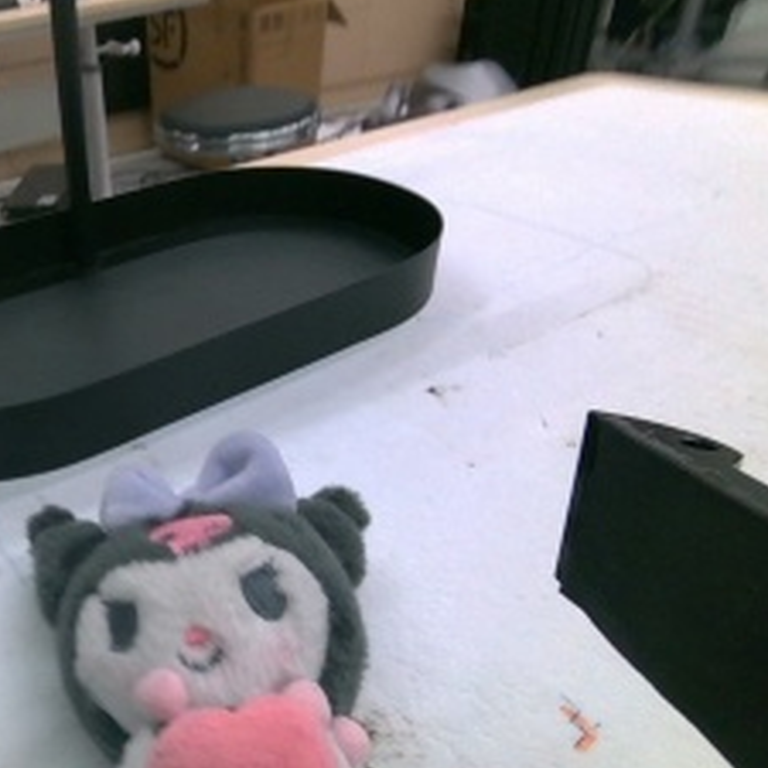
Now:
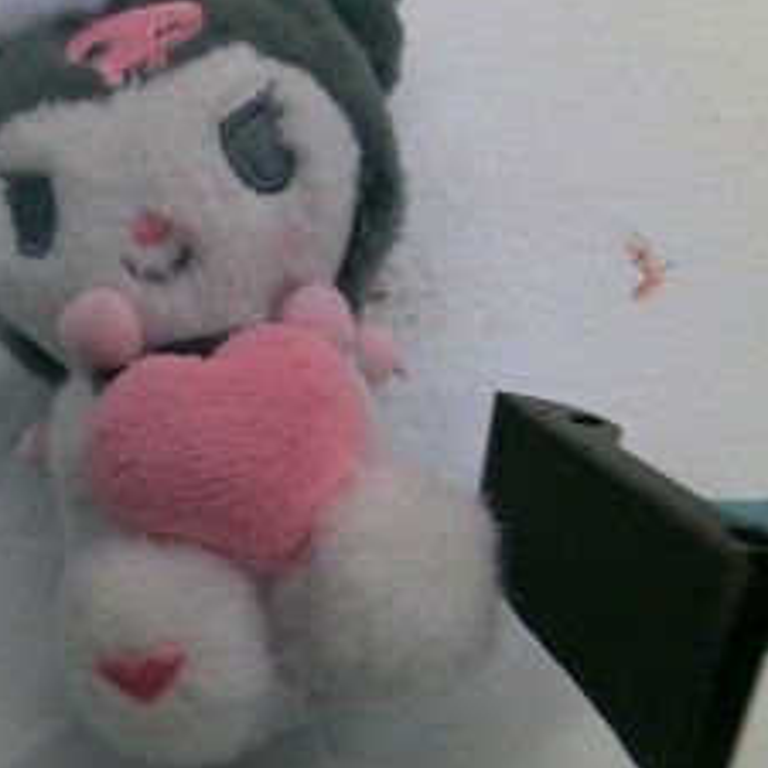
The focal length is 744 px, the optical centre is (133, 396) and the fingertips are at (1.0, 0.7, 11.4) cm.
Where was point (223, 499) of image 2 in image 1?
out of view
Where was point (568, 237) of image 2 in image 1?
[514, 698]
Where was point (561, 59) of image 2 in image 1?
[488, 574]
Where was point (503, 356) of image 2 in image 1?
out of view
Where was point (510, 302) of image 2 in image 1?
[476, 745]
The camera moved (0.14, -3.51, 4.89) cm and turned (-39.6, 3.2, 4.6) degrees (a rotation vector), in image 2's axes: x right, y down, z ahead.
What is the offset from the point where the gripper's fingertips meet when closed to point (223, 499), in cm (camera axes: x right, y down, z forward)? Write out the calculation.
Same point in image 1: out of view, so can't triangulate
Depth by eye ≈ 7.5 cm
Right of the camera = (x − centre x) × depth ÷ focal length = (223 − 133) × 7.5 ÷ 744 = 0.9 cm
Down from the camera = (y − centre y) × depth ÷ focal length = (499 − 396) × 7.5 ÷ 744 = 1.0 cm
From the fingertips = (right, down, depth) − fingertips = (0.9, 1.0, 7.5) − (1.0, 0.7, 11.4) = (-0.1, 0.3, -3.9) cm
Between the fingers? maybe
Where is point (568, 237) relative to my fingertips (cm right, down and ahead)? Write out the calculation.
Same point in image 1: (514, 698)
Lens distortion: small
Corrected for the turn = (514, 698) rotated by (39.6, -3.2, -4.6) degrees = (458, 132)
Disparity in x = 458 − 568 = -110 px
Pixels from centre = 458 − 133 = 325 px
Depth = (focal length × move right − pixels from centre × move ahead) ÷ disparity = (744 × 0.14 − 325 × 4.89) ÷ (-110) = (104.16 − 1589.25) ÷ (-110) = -1485.09 ÷ (-110) = 13.5 cm
Right of the camera = (x − centre x) × depth ÷ focal length = (568 − 133) × 13.5 ÷ 744 = 7.9 cm
Down from the camera = (y − centre y) × depth ÷ focal length = (237 − 396) × 13.5 ÷ 744 = -2.9 cm
From the fingertips = (right, down, depth) − fingertips = (7.9, -2.9, 13.5) − (1.0, 0.7, 11.4) = (6.9, -3.6, 2.1) cm
Between the fingers? no
